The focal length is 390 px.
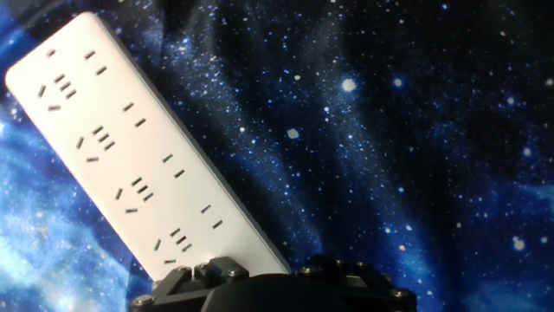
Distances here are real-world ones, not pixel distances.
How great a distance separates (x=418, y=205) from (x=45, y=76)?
0.268 meters

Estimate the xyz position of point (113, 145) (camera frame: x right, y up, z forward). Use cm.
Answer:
(-10.8, 0.5, 25.7)

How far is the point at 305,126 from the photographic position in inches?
11.16

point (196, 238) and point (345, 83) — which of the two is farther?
point (345, 83)

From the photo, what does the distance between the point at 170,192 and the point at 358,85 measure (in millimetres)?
150

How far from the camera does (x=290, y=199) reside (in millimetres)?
281

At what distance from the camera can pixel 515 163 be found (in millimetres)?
285

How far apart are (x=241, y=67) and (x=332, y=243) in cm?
14.2

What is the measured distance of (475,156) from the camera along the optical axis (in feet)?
0.931

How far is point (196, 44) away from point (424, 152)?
18.2cm

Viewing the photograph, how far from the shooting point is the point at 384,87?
28.2 centimetres

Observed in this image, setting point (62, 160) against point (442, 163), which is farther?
point (442, 163)

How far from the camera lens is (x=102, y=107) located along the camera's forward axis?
0.839 feet

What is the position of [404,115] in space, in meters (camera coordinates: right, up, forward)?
(0.090, 0.027, 0.282)

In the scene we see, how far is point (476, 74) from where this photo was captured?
0.283 metres

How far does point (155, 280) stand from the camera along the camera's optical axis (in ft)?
0.845

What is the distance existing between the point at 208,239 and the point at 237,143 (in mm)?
71

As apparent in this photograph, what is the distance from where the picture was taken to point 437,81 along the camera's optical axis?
0.929ft

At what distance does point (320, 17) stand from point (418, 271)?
7.70 inches

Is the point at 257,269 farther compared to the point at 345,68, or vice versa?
the point at 345,68

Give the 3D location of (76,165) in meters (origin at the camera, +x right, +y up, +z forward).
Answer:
(-0.133, -0.009, 0.257)
